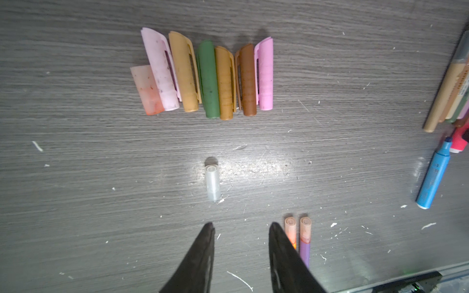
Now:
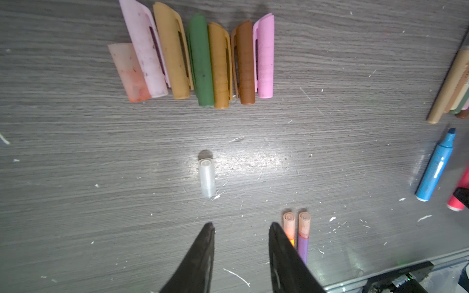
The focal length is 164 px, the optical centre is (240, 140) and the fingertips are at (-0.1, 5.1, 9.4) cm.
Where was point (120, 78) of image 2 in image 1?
[138, 94]
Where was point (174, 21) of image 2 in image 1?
[186, 46]
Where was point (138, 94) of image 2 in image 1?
[154, 108]
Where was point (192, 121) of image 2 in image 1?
[199, 130]
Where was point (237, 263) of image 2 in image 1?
[240, 266]
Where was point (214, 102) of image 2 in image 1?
[219, 114]
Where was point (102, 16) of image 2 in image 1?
[126, 43]
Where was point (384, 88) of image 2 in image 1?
[379, 99]
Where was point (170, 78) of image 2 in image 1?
[181, 93]
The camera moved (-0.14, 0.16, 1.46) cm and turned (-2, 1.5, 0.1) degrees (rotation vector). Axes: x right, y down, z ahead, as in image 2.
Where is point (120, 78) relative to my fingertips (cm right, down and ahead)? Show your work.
Same point in image 1: (138, 94)
Lens distortion: small
With the camera's turn undone = (138, 94) rotated by (2, -1.5, -0.1) degrees = (131, 87)
Disparity in x = 131 − 120 = 11 px
Pixels from centre = 131 − 240 = -109 px
Depth = (focal length × move right − pixels from centre × move ahead) ÷ disparity = (164 × (-0.14) − (-109) × 1.46) ÷ 11 = (-22.96 − (-159.14)) ÷ 11 = 136.18 ÷ 11 = 12.4 cm
Right of the camera ≈ -9.1 cm
Down from the camera ≈ -4.4 cm
From the fingertips = (right, down, depth) − fingertips = (-9.1, -4.4, 12.4) − (-0.1, 5.1, 9.4) = (-9.0, -9.5, 3.0) cm
Between the fingers? no
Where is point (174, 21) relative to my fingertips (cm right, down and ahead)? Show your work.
Same point in image 1: (186, 46)
Lens distortion: small
With the camera's turn undone = (186, 46) rotated by (2, -1.5, -0.1) degrees = (180, 37)
Disparity in y = 37 − 21 = 16 px
Pixels from centre = 37 − 140 = -103 px
Depth = (focal length × move down − pixels from centre × move ahead) ÷ disparity = (164 × 0.16 − (-103) × 1.46) ÷ 16 = (26.24 − (-150.38)) ÷ 16 = 176.62 ÷ 16 = 11.0 cm
Right of the camera ≈ -4.5 cm
Down from the camera ≈ -7.5 cm
From the fingertips = (right, down, depth) − fingertips = (-4.5, -7.5, 11.0) − (-0.1, 5.1, 9.4) = (-4.4, -12.6, 1.6) cm
Between the fingers? no
